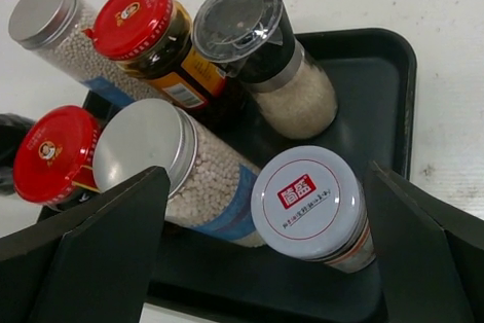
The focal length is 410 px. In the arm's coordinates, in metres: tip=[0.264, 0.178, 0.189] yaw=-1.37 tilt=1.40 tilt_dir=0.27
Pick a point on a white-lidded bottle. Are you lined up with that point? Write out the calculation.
White-lidded bottle: pixel (307, 190)
Where the gripper would land if lowered vertically: (326, 223)
Offset right in the picture: about -0.009 m
Offset up in the picture: about 0.019 m
Picture right, in the arm's axes = (cos(yaw), sin(yaw)) = (cos(-1.37), sin(-1.37)) = (0.199, -0.980)
Picture up, in the arm's axes = (-sin(yaw), cos(yaw)) = (0.980, 0.199)
Move = offset right * picture right + offset up * picture up = -0.009 * (0.199, -0.980) + 0.019 * (0.980, 0.199) = (0.017, 0.013) m
Target = tip + move = (0.264, 0.178) + (0.017, 0.013) = (0.281, 0.191) m
Distance to move = sqrt(0.017^2 + 0.013^2) = 0.021 m
Lined up (within 0.02 m)? 0.021 >= 0.02, so no
